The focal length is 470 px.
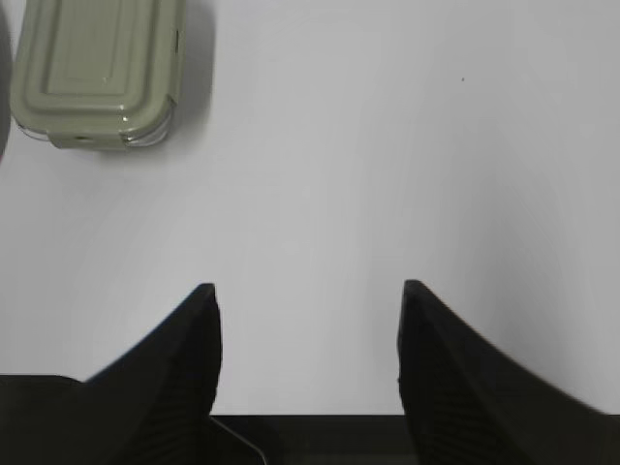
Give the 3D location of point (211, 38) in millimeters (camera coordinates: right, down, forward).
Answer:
(-84, -147, 399)

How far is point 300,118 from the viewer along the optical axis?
1.245ft

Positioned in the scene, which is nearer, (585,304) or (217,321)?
(217,321)

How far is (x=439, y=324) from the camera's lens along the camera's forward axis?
0.10 m

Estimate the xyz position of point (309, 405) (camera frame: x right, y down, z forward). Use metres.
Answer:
(-0.002, 0.129, 0.322)

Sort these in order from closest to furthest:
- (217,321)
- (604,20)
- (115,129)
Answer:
(217,321), (115,129), (604,20)

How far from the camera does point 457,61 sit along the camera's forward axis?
401 millimetres

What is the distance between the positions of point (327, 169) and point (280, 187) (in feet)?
0.13

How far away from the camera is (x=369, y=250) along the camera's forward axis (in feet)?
1.16

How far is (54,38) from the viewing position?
1.054 feet

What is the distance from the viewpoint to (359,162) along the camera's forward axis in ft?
1.22

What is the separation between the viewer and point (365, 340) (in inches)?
13.16

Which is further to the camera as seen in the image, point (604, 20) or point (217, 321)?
point (604, 20)

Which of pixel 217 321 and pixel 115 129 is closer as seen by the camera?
pixel 217 321

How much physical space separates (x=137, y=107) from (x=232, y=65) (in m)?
0.11

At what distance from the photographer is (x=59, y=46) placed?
1.042 ft

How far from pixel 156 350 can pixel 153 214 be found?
0.28 metres

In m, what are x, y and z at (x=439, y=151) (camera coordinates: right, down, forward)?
(0.101, -0.050, 0.377)

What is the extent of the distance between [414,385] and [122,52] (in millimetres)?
299

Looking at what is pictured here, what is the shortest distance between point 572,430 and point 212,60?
0.38 metres

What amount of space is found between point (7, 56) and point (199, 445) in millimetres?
393

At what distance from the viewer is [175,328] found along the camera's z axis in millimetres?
92

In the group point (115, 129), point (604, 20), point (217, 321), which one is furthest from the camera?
point (604, 20)
